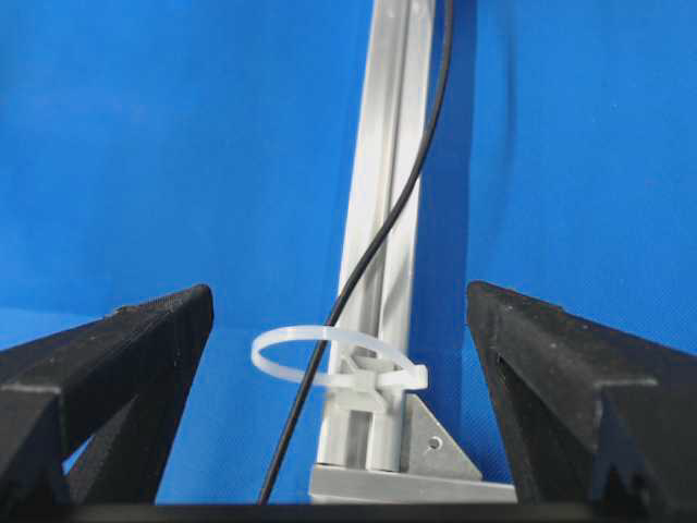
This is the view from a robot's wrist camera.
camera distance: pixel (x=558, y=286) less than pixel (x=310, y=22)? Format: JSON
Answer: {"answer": true}
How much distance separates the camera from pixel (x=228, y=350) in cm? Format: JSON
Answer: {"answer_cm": 30.0}
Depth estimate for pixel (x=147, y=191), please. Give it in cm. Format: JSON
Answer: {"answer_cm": 33.7}
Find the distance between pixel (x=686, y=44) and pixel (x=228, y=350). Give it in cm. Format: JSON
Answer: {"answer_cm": 26.7}
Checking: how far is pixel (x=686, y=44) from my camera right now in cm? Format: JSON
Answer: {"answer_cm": 34.8}
